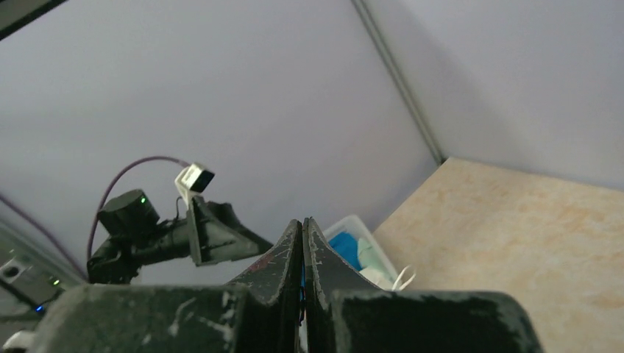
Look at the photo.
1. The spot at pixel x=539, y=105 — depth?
27.2 in
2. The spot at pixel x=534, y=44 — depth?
24.1 in
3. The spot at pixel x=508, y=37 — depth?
25.4 in
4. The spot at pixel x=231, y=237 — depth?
17.2 in
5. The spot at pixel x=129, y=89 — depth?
28.4 in
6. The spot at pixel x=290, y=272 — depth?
3.4 in
